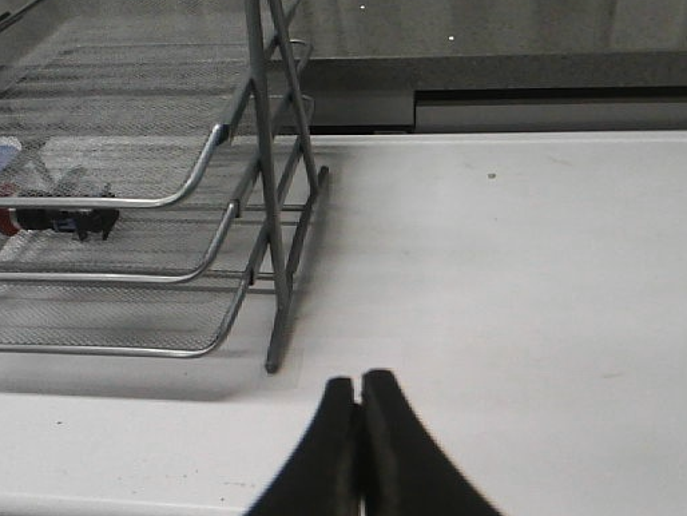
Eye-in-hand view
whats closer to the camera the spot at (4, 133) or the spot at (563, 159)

the spot at (4, 133)

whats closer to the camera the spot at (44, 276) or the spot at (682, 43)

the spot at (44, 276)

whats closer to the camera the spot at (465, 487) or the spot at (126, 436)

the spot at (465, 487)

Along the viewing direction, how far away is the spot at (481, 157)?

approx. 69 centimetres

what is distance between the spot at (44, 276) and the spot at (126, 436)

approx. 12 centimetres

